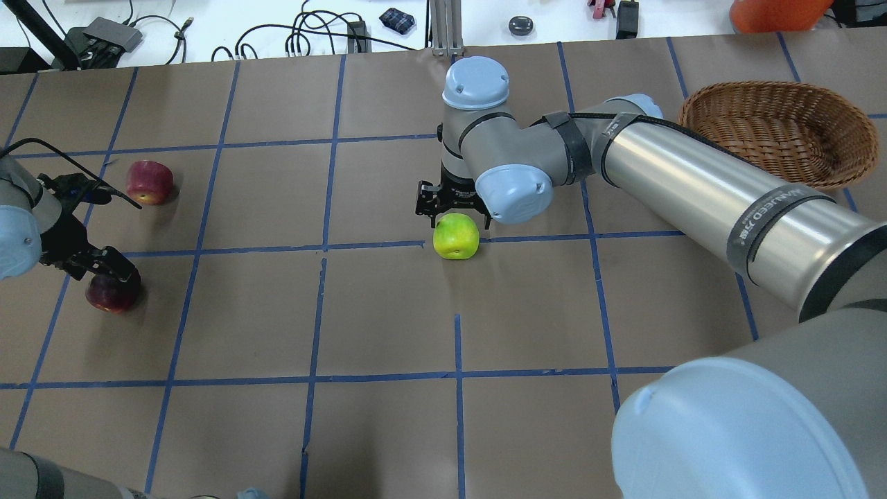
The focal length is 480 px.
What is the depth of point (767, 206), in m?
0.341
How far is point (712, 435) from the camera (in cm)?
19.7
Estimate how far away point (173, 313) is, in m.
0.860
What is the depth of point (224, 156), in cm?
99.2
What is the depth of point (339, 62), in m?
1.088
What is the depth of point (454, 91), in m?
0.549
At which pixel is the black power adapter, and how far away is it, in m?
(628, 12), 1.176 m
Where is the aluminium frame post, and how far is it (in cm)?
(446, 22), 99.1 cm
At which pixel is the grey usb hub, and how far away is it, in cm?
(101, 44), 122.3 cm
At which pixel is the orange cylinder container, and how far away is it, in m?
(746, 16), 1.108 m
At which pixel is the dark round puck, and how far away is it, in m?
(520, 25), 1.175 m
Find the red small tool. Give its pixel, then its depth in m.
(598, 7), 1.204 m
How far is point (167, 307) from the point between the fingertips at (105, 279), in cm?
10.4
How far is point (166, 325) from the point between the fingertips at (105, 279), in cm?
12.1
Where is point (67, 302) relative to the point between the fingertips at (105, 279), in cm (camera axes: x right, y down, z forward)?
-11.3, 4.5, 6.3
